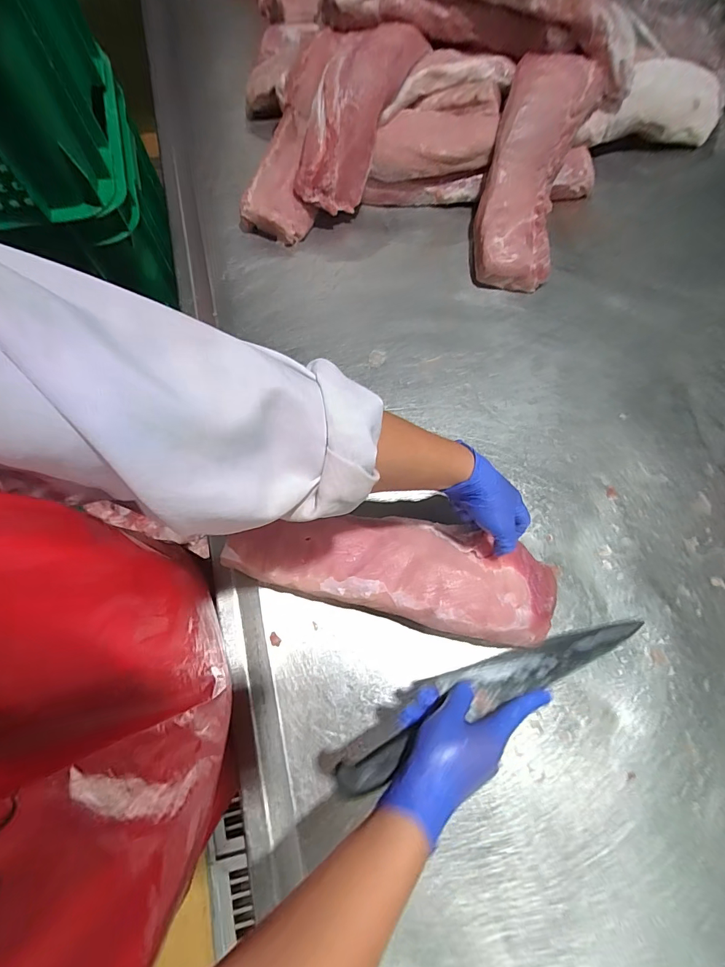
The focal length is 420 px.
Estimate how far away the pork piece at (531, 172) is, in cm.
72.0
